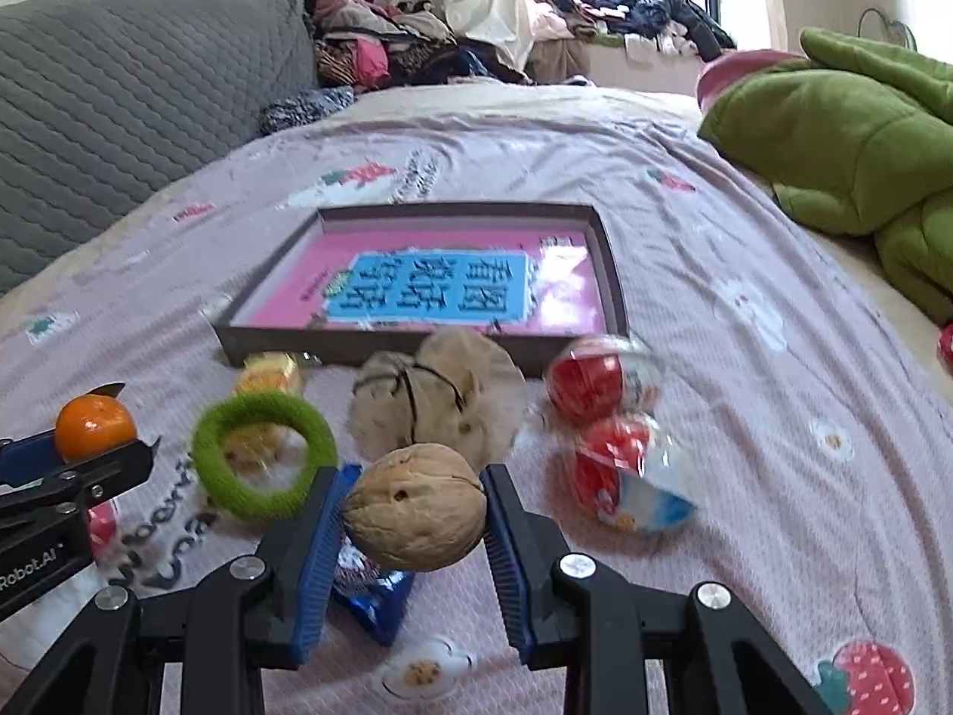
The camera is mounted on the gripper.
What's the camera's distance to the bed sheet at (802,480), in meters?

I'd estimate 0.179m.

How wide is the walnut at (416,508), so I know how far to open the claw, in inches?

1.3in

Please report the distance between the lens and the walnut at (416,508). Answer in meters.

The camera is 0.097m from the walnut at (416,508).

